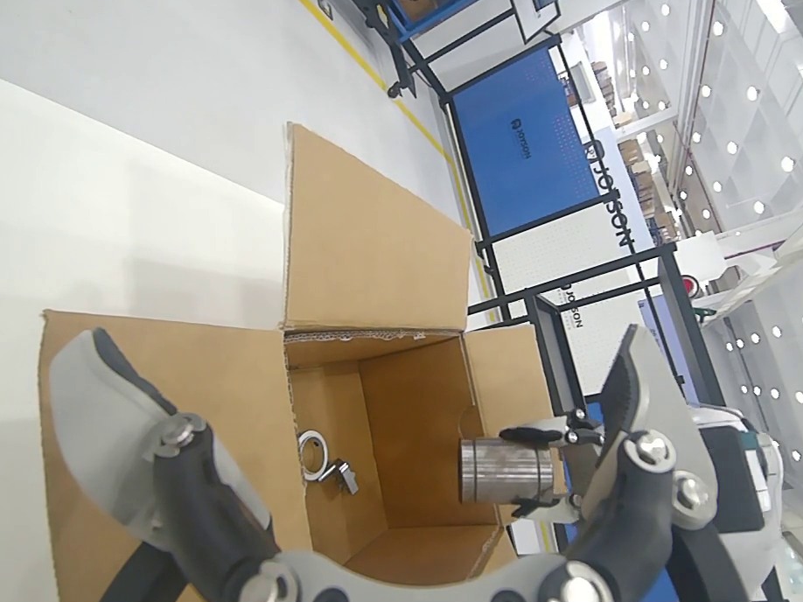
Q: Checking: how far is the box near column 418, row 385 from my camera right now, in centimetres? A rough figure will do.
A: Roughly 53 centimetres from the viewpoint.
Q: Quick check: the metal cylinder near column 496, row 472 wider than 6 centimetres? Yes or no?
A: no
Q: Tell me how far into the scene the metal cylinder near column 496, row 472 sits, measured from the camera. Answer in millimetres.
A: 313 millimetres, roughly.
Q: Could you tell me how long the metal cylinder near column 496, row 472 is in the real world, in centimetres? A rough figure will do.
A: My estimate is 7 centimetres.
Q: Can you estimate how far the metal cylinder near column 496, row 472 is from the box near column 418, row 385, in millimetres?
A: Somewhere around 225 millimetres.
